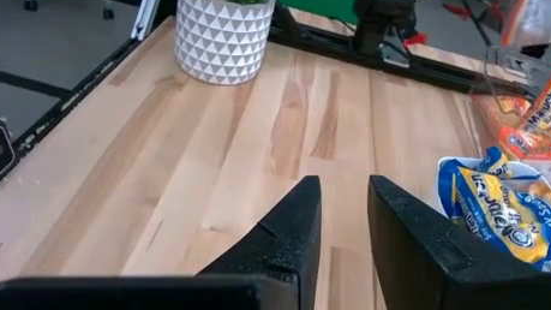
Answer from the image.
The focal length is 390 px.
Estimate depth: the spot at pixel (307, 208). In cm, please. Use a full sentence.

Looking through the camera, the spot at pixel (307, 208) is about 8.4 cm away.

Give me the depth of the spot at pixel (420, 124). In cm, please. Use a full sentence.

The spot at pixel (420, 124) appears at a camera distance of 59.8 cm.

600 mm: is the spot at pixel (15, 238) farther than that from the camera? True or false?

false

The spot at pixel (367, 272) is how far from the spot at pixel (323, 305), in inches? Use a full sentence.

The direct distance between the spot at pixel (323, 305) and the spot at pixel (367, 272) works out to 2.4 in.

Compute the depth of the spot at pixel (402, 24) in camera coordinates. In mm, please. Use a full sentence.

Seen from the camera, the spot at pixel (402, 24) lies at a depth of 660 mm.

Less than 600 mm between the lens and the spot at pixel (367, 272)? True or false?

true

